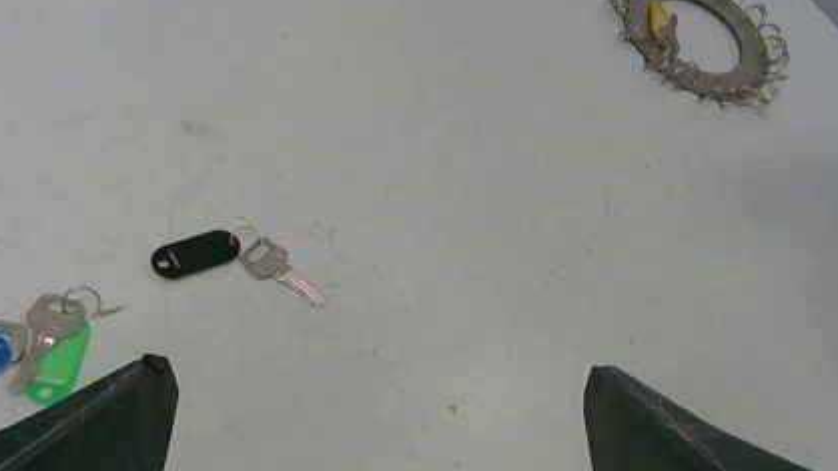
**With a dark bar growing down from the image's top, would the green-tagged key seen at 47,381 stay uncovered longer than the black-tagged key seen at 215,249?**
yes

**If tape were laid horizontally from the left edge of the picture, which would it reach only using more tape, the green-tagged key seen at 47,381 or the black-tagged key seen at 215,249?**
the black-tagged key

**Sweeping the green-tagged key seen at 47,381 closer to the black-tagged key seen at 215,249: fingers go on which side of the green-tagged key seen at 47,381, left or right, in the camera view?**
left

**Which of the black-tagged key seen at 215,249 or the green-tagged key seen at 47,381 sits with a smaller gap to the image's lower border?**
the green-tagged key

